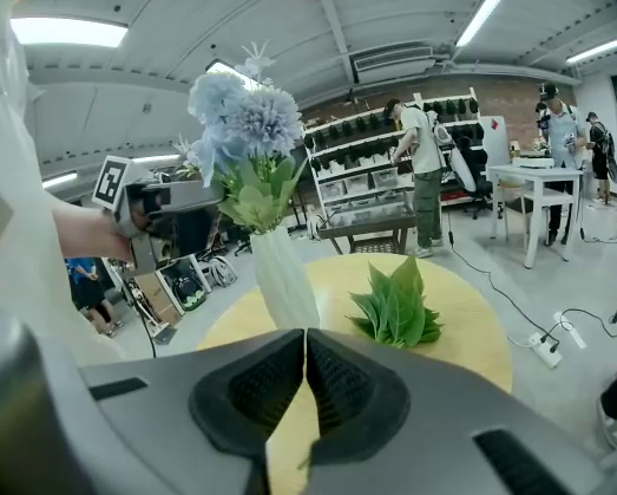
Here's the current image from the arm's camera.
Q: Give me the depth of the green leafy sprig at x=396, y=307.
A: 19.2 centimeters
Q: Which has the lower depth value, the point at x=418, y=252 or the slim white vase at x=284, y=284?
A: the slim white vase at x=284, y=284
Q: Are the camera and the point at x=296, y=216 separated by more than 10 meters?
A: no
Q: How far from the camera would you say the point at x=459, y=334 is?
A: 21.8 centimeters
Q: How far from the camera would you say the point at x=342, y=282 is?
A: 45.8 centimeters
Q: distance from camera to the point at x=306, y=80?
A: 249.3 centimeters
